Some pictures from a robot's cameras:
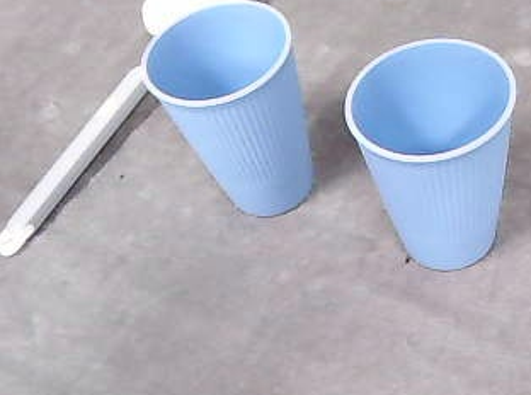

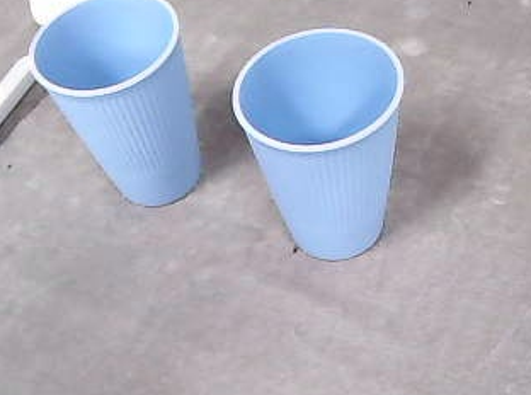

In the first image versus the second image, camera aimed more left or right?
left
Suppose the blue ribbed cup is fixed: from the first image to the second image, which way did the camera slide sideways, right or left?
right
